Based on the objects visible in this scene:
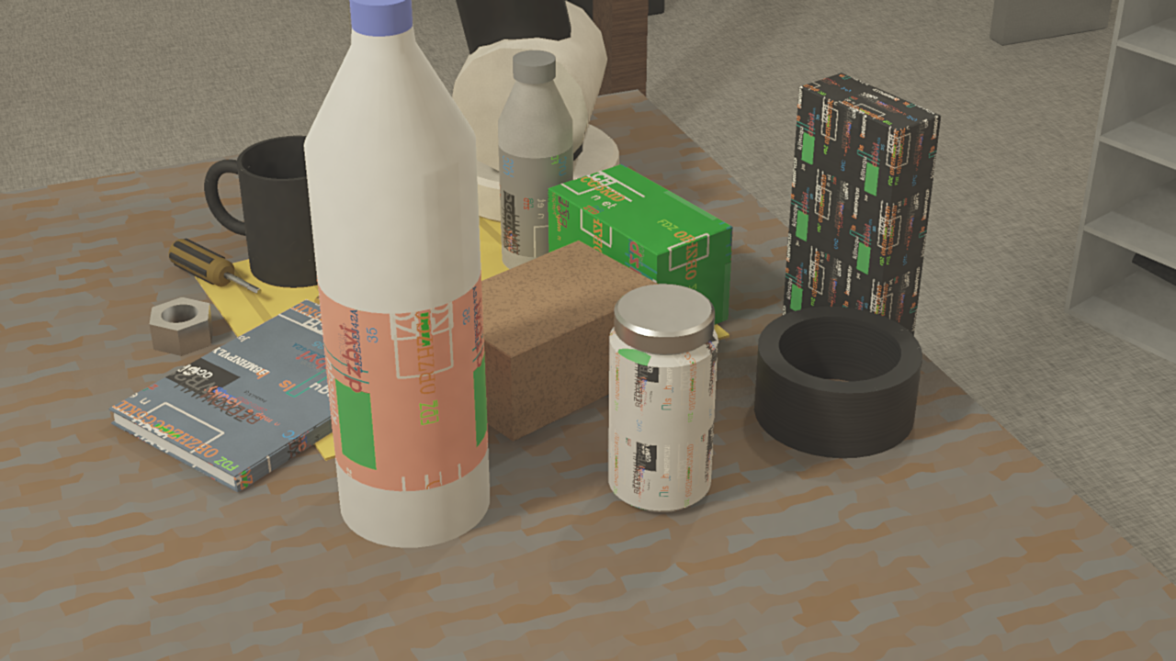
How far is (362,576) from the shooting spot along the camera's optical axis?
35.57 inches

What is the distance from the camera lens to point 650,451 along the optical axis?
923mm

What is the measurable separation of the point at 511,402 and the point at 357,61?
10.56 inches

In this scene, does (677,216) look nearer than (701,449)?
No

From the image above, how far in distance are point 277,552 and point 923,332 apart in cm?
149.6

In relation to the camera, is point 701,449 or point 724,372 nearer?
point 701,449

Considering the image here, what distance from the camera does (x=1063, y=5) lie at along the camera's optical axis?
10.428 feet

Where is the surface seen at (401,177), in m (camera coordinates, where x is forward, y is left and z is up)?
(0.804, 0.092, 0.075)

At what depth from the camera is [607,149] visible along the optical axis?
1.29 m

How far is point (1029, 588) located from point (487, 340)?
347 mm

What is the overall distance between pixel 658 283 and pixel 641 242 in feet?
0.10

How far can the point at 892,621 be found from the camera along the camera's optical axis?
34.36 inches

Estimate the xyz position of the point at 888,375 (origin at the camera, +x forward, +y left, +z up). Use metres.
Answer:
(0.989, -0.182, -0.028)

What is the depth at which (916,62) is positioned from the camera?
10.174ft

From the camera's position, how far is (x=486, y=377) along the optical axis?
39.62 inches

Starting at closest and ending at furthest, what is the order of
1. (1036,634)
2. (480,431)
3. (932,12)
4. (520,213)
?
(1036,634), (480,431), (520,213), (932,12)

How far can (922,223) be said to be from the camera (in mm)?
1047

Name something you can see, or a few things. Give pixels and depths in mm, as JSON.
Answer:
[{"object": "book", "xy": [241, 401], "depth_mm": 1027}]
